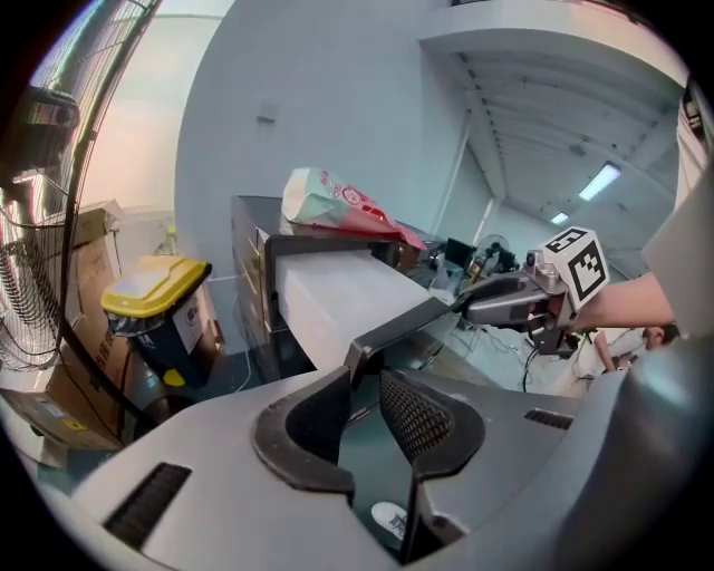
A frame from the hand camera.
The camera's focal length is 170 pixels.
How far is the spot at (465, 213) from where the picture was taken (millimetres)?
2849 mm
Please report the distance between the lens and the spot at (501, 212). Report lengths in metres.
3.951 m
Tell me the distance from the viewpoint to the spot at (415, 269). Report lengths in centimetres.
41.9 cm
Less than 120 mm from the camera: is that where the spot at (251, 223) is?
No
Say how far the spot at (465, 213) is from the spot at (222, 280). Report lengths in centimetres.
372.3 cm
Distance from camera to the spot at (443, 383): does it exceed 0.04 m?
Yes
